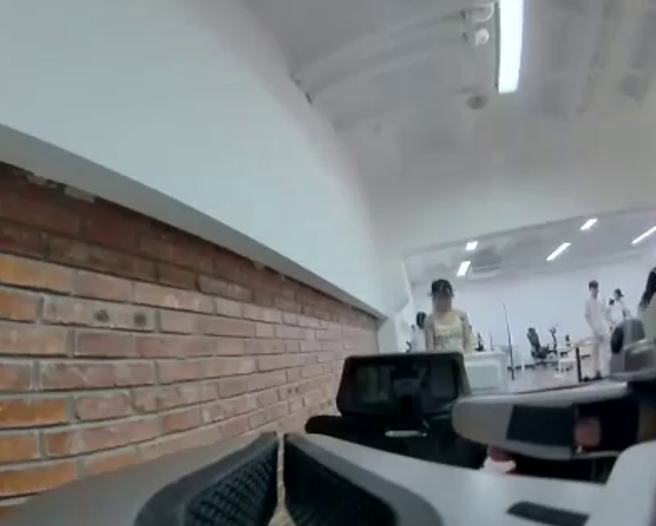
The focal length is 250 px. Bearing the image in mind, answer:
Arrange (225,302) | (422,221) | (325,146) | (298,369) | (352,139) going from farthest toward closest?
1. (422,221)
2. (352,139)
3. (325,146)
4. (298,369)
5. (225,302)

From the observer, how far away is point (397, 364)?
0.543 meters

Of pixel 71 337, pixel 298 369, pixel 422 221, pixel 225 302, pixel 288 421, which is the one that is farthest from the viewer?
pixel 422 221

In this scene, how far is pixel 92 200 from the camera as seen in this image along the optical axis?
1.295 feet

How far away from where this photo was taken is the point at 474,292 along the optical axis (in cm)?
560.6

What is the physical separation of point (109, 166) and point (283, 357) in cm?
83.3

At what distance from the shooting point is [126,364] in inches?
14.79

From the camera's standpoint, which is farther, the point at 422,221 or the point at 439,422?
the point at 422,221

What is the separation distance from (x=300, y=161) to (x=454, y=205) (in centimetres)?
227.2

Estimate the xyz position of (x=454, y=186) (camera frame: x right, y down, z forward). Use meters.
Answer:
(1.471, -0.904, 2.905)

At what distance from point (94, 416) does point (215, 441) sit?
0.333 meters

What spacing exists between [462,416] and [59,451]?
22.42 inches

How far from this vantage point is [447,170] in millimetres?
2978

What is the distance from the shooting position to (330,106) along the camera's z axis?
2.161 meters

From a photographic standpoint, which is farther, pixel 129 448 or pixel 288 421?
pixel 288 421

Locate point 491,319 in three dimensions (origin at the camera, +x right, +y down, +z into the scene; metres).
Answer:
(3.724, 1.126, 5.324)

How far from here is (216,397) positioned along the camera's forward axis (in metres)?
0.568

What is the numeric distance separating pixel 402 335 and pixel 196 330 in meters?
2.764

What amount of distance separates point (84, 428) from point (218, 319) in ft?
1.434

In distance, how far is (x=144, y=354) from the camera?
42.2 centimetres

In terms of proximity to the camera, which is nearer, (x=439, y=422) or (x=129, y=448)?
(x=129, y=448)

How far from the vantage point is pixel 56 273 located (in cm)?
29.7

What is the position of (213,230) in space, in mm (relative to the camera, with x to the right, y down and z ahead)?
(-287, -91, 604)
